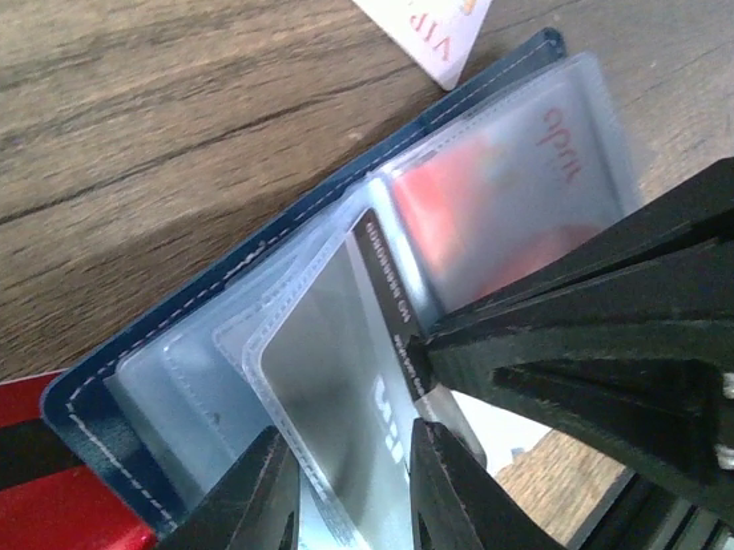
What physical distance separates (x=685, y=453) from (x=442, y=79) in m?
0.106

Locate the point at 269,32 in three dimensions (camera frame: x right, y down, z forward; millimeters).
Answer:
(-21, -52, 110)

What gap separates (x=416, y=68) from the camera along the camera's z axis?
13.5cm

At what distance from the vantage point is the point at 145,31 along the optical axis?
0.312ft

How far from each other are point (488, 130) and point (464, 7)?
0.038 meters

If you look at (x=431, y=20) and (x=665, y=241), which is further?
(x=431, y=20)

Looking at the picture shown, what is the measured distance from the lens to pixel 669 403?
11.8 centimetres

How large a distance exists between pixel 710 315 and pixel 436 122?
80 millimetres

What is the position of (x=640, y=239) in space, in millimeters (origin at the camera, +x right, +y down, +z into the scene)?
(56, -7, 108)

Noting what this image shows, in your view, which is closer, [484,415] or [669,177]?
[484,415]

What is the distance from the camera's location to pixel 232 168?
10.7cm

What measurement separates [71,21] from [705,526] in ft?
1.066

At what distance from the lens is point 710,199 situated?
0.103 metres

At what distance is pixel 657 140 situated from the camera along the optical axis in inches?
8.34

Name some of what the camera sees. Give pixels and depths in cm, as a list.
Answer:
- red card (1, 486): 8.7 cm

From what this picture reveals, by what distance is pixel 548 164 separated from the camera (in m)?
0.150

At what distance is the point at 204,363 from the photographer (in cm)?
10.2

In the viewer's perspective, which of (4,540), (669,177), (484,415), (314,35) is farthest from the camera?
(669,177)
